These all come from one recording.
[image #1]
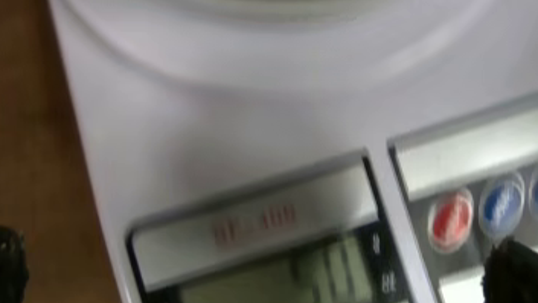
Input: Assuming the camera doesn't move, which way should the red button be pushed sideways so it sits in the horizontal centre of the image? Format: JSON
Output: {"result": "left"}
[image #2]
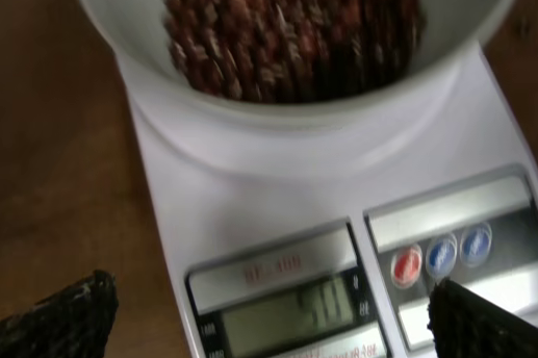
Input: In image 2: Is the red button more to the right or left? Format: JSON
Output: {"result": "right"}
